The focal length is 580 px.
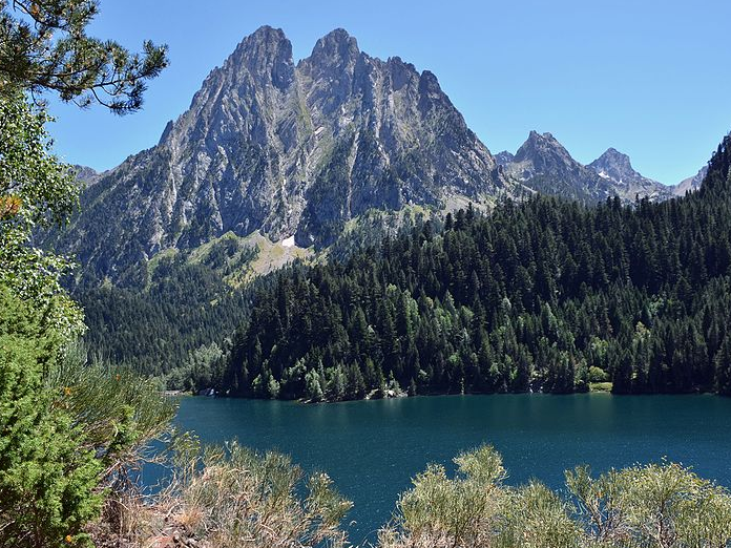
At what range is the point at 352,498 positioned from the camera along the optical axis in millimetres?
58645

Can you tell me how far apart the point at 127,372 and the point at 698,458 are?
74.3 m

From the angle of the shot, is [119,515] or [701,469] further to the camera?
[701,469]

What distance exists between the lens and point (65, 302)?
61.8 feet

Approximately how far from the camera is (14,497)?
1111cm

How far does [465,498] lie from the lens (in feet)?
101

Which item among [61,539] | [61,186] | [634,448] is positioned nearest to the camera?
[61,539]

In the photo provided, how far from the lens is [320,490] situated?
30014 millimetres

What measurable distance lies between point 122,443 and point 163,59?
1052 cm

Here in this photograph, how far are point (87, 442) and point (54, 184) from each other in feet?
28.1

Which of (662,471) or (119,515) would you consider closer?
(119,515)

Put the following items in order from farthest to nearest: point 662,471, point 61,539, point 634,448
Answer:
1. point 634,448
2. point 662,471
3. point 61,539

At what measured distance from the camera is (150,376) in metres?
23.4

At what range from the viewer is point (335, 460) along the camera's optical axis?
3112 inches

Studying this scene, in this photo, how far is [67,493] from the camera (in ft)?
37.9

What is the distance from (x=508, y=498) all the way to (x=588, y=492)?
548cm

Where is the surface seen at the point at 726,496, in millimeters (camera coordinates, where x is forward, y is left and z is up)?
(31235, -19669, -12107)

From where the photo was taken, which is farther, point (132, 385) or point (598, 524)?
point (598, 524)

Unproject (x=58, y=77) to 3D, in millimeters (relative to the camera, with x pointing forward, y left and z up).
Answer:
(15513, 8199, 5258)

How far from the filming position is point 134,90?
52.6 feet

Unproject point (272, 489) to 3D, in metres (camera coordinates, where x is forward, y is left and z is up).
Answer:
(28.28, 4.54, -10.55)

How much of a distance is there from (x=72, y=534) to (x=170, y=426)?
1085 cm

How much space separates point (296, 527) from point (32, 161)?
19.1 meters
